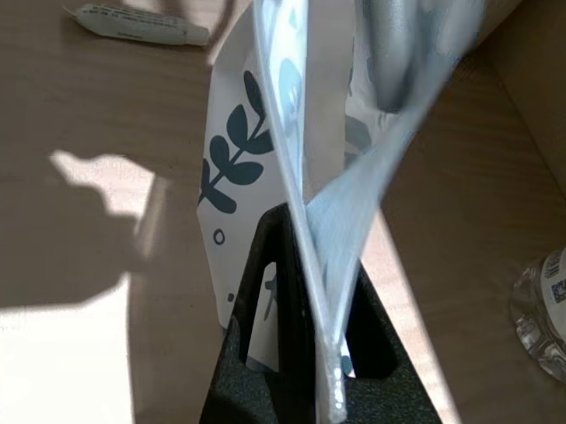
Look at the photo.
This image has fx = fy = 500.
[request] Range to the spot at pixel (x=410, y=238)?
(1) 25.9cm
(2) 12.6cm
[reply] (1)
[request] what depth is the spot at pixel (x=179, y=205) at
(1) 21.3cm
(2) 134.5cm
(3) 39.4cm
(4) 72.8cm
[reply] (1)
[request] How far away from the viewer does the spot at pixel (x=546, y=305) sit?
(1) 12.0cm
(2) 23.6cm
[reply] (2)
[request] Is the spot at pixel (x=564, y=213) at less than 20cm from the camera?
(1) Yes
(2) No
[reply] (2)
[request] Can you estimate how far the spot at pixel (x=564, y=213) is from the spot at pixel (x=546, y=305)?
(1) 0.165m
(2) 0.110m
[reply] (2)
